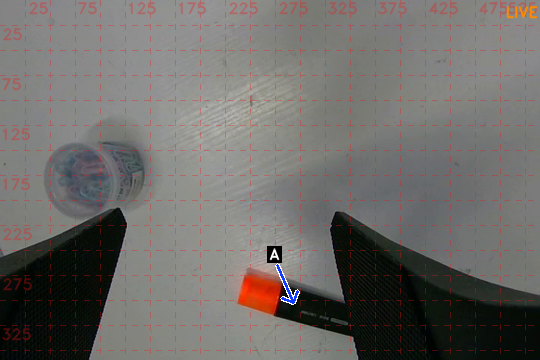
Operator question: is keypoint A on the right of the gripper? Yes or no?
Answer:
Yes.
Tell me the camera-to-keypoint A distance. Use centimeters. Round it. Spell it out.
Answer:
Twenty-nine centimetres.
